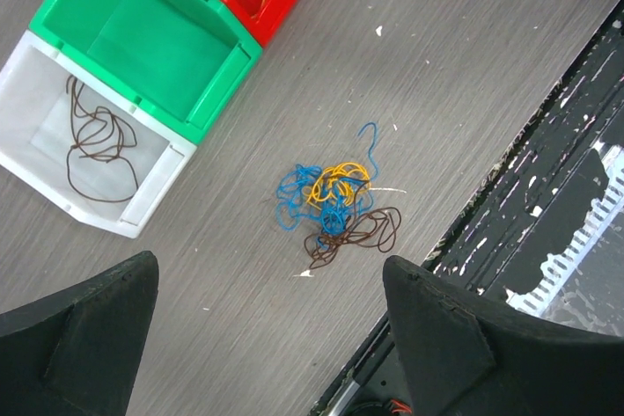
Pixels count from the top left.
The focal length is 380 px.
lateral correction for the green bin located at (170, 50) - left
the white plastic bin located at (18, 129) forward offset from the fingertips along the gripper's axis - 24.6 cm
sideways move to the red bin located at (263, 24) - left by 0.9 cm
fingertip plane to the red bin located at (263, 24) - 30.3 cm
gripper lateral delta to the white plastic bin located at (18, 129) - left by 27.3 cm
